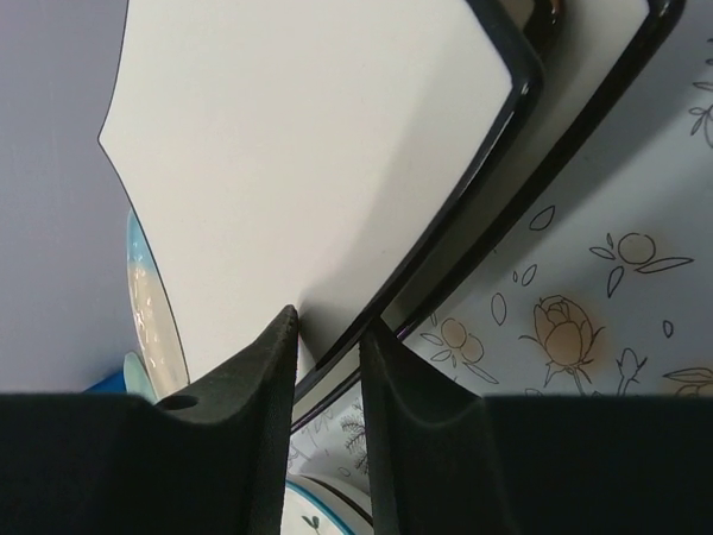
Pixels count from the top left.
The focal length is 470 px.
Q1. distance from fingertips to the plate near <304, 118> in millimeters? Number only.
A1. 62

